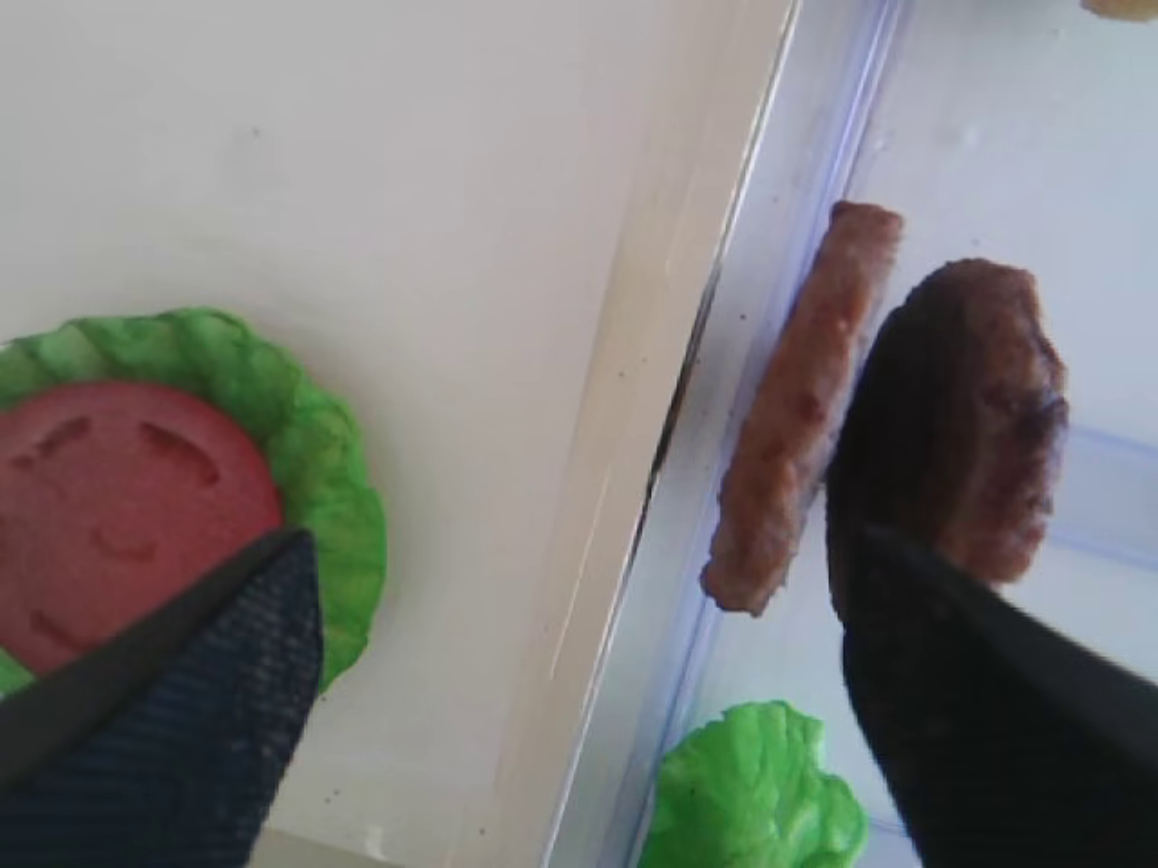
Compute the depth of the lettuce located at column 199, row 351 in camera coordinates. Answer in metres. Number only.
0.228

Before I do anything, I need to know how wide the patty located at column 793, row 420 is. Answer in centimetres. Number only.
1.5

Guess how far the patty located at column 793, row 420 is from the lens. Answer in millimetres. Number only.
155

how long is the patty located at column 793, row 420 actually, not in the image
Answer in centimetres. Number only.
8.5

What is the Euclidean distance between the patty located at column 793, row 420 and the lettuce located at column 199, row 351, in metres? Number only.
0.155

